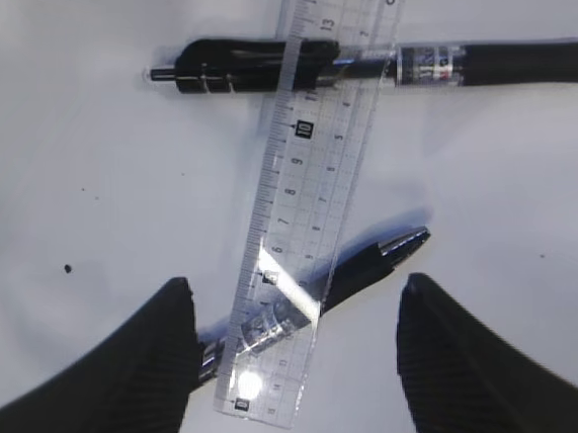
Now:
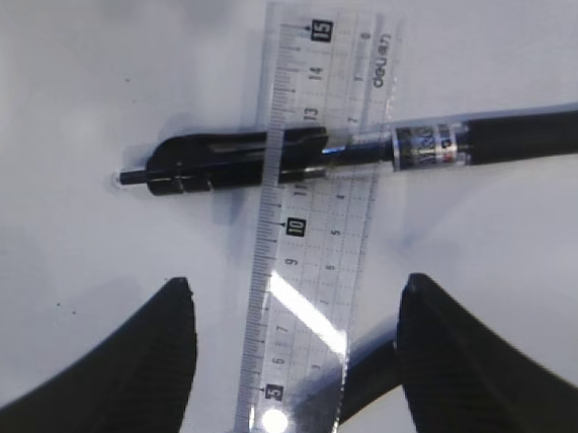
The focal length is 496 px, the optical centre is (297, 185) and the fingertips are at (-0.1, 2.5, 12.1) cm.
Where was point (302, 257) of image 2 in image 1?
[307, 158]
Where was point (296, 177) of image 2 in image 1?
[308, 86]
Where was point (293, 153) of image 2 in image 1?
[307, 63]
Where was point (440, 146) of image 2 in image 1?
[438, 64]
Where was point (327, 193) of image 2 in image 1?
[335, 100]
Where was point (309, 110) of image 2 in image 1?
[326, 21]
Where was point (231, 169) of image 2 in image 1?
[251, 73]
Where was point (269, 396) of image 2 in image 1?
[266, 280]
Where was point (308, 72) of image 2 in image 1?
out of view
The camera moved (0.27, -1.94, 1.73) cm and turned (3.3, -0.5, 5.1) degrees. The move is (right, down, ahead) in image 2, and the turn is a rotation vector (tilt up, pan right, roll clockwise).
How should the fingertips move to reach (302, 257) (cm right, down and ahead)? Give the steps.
Match in image 1: (307, 158)
Lens distortion: small
Corrected for the turn = (307, 158) rotated by (-3.3, 0.5, -5.1) degrees = (310, 186)
Shift in y = 186 - 257 = -71 px
Pixels from centre = 186 - 185 = 1 px
Depth = (focal length * move down - pixels from centre * move ahead) / shift = (496 * (-1.94) - 1 * 1.73) / (-71) = (-962.24 - 1.73) / (-71) = -963.97 / (-71) = 13.6 cm
Right of the camera = (x - centre x) * depth / focal length = (302 - 297) * 13.6 / 496 = 0.1 cm
Down from the camera = (y - centre y) * depth / focal length = (257 - 185) * 13.6 / 496 = 2.0 cm
Offset = (right, down, depth) - fingertips = (0.1, 2.0, 13.6) - (-0.1, 2.5, 12.1) = (0.2, -0.5, 1.5) cm
Is that point where the fingertips would close? no
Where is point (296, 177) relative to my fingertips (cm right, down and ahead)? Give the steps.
Match in image 1: (308, 86)
Lens distortion: small
Corrected for the turn = (308, 86) rotated by (-3.3, 0.5, -5.1) degrees = (305, 115)
Shift in y = 115 - 177 = -62 px
Pixels from centre = 115 - 185 = -70 px
Depth = (focal length * move down - pixels from centre * move ahead) / shift = (496 * (-1.94) - (-70) * 1.73) / (-62) = (-962.24 - (-121.1)) / (-62) = -841.14 / (-62) = 13.6 cm
Right of the camera = (x - centre x) * depth / focal length = (296 - 297) * 13.6 / 496 = 0.0 cm
Down from the camera = (y - centre y) * depth / focal length = (177 - 185) * 13.6 / 496 = -0.2 cm
Offset = (right, down, depth) - fingertips = (0.0, -0.2, 13.6) - (-0.1, 2.5, 12.1) = (0.1, -2.7, 1.5) cm
Is that point where the fingertips would close? no
